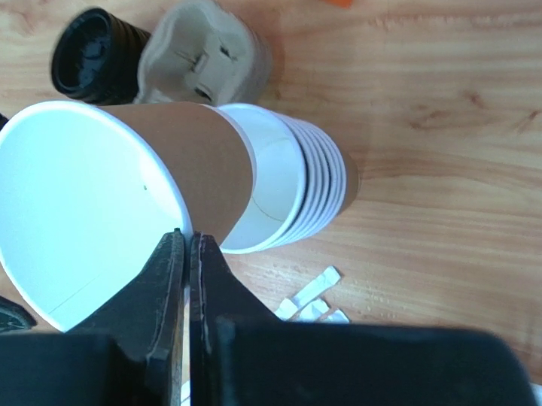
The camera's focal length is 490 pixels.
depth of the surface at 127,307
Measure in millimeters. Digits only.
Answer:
86
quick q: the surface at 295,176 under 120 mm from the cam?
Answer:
no
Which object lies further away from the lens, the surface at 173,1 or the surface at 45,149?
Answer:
surface at 173,1
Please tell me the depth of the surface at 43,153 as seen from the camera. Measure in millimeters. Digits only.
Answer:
175
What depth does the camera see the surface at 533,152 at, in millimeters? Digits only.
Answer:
384
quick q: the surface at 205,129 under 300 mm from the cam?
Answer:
yes
